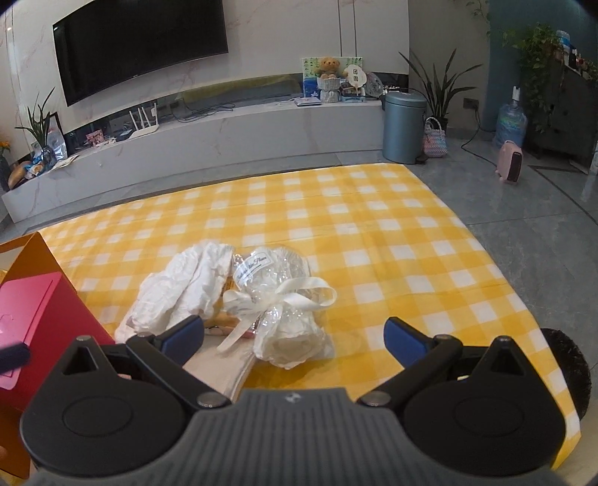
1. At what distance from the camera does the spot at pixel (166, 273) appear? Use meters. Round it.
0.25 m
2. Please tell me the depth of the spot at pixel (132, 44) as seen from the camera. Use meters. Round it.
1.11 m
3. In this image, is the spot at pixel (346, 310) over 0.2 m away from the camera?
yes
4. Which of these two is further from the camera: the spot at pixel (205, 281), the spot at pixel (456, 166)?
the spot at pixel (456, 166)
